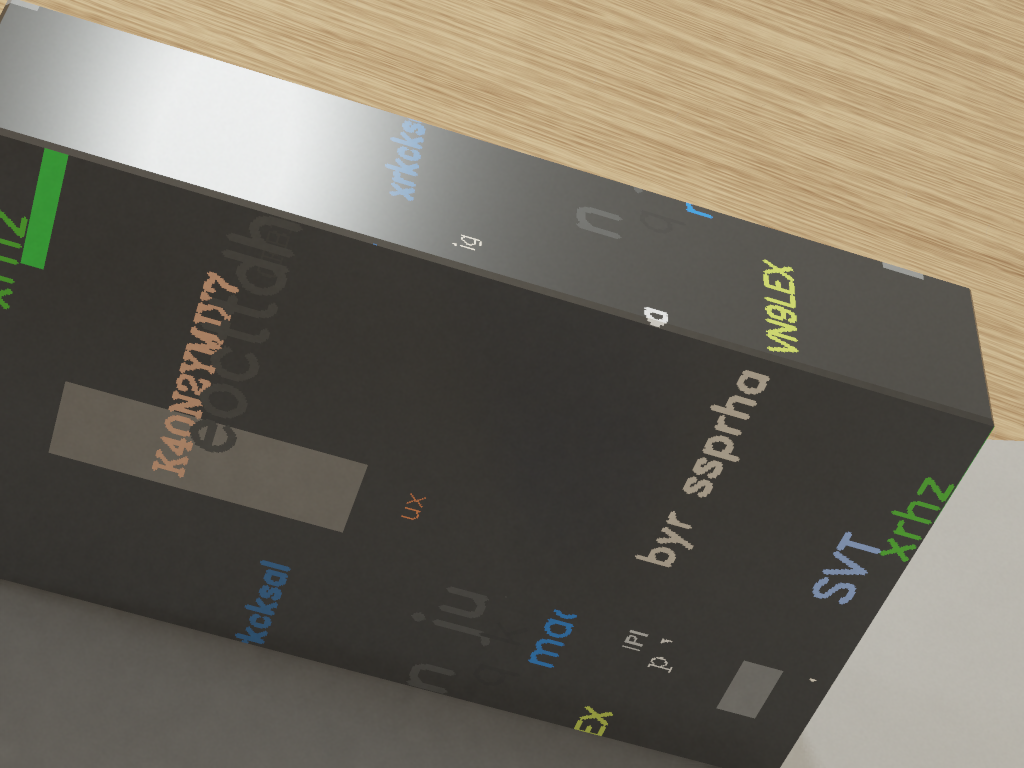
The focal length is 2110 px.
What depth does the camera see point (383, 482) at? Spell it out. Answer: Thirty-seven centimetres
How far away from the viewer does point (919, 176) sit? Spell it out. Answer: Two hundred thirteen centimetres
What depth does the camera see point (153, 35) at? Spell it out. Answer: One hundred eighty-nine centimetres
